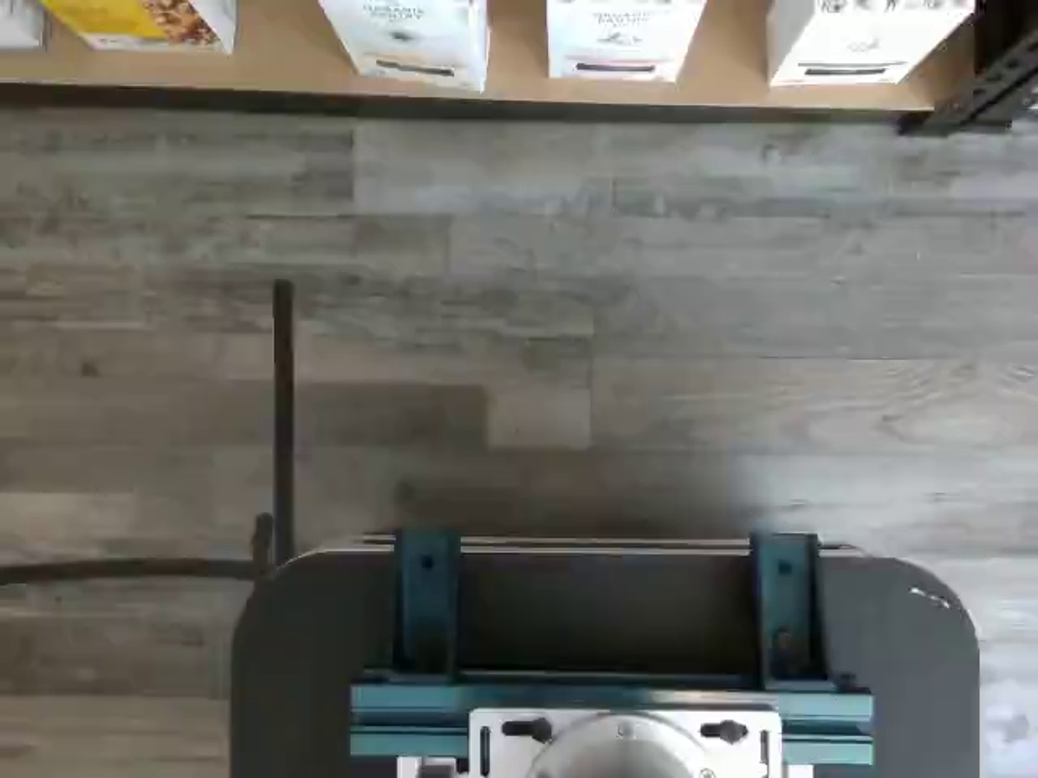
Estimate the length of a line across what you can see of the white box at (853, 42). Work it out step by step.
True size ≈ 14.4 cm
Endpoints: (767, 42), (939, 42)
Apparent size = 939 − 767 = 172 px
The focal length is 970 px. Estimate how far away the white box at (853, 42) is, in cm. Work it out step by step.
Depth = focal length × true size / apparent size = 970 × 14.4 / 172 = 81.2 cm
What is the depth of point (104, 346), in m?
1.003
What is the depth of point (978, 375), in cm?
97.9
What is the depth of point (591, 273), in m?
0.990
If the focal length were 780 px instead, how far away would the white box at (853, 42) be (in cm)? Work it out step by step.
Depth = focal length × true size / apparent size = 780 × 14.4 / 172 = 65.3 cm
